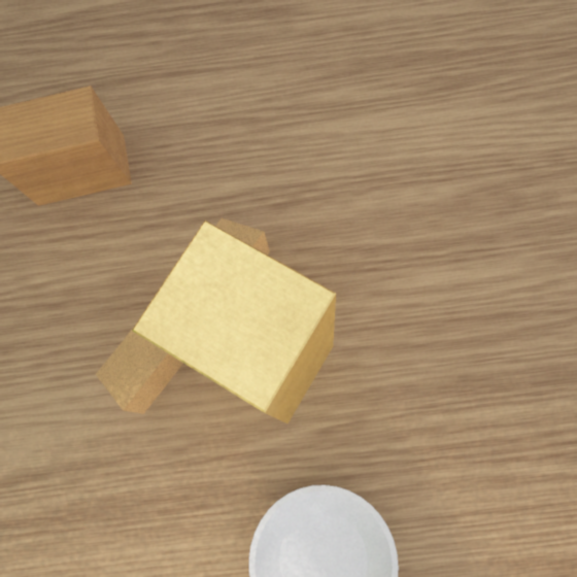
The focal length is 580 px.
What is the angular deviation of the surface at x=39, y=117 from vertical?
90 degrees

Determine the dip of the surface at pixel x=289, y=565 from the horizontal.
1 degree

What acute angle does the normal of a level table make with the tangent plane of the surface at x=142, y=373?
47 degrees

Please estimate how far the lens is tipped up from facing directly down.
15 degrees

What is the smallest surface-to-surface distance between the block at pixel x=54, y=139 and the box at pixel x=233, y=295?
11.2 cm

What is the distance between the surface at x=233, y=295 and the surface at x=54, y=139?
17.9 cm

